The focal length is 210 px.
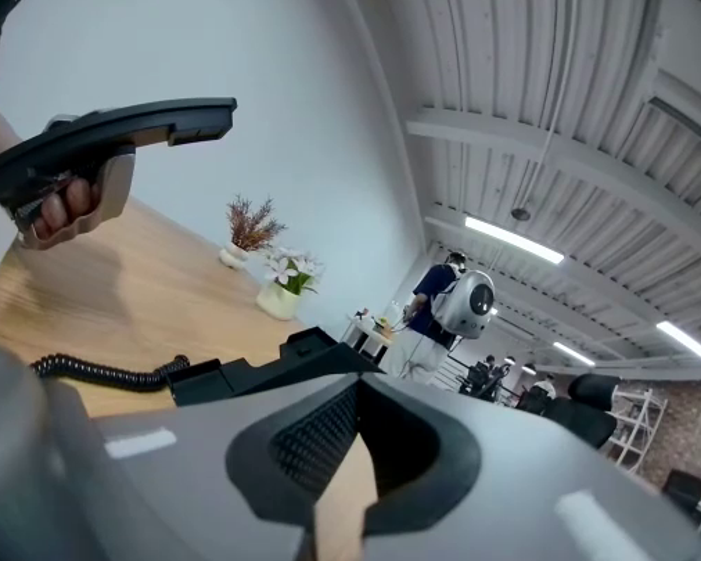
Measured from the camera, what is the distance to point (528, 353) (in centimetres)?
378.7

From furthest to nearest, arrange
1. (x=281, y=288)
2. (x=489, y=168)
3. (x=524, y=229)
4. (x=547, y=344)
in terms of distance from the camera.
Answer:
1. (x=547, y=344)
2. (x=524, y=229)
3. (x=489, y=168)
4. (x=281, y=288)

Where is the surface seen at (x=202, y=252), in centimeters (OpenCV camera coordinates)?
(-51.4, -9.2, 64.5)

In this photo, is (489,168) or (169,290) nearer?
(169,290)

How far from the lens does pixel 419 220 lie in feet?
10.409

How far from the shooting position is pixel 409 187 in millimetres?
2568

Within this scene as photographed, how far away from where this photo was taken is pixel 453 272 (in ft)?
4.344

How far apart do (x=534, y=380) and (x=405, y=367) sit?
4766 mm

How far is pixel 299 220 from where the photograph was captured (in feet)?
5.330

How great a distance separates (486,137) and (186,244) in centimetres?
220.0

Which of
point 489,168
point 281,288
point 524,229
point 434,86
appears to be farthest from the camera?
point 524,229

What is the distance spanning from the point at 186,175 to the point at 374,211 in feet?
6.091

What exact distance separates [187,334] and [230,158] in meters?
1.221

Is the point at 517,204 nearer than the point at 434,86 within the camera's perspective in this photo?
No

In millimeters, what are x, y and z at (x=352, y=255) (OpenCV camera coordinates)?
(23, -285, 2374)

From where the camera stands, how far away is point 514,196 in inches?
77.74

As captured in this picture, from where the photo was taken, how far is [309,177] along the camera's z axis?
4.936 ft

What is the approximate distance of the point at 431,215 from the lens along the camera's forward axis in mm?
3158

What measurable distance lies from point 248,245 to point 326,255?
132.6cm

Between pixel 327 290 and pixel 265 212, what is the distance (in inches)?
62.98

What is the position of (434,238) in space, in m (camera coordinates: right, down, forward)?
(1.752, -0.866, 4.125)

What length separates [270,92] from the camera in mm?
973

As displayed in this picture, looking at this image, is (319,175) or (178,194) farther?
(319,175)
